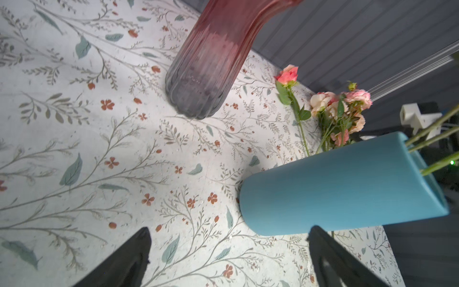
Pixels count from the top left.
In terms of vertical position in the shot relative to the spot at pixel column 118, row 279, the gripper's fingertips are further up.
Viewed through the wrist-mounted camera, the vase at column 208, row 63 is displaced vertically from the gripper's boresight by 8.1 cm up.
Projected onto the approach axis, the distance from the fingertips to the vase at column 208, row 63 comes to 16.3 cm.
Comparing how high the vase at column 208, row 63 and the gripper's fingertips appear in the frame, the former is higher.
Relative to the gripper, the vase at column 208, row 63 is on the left.
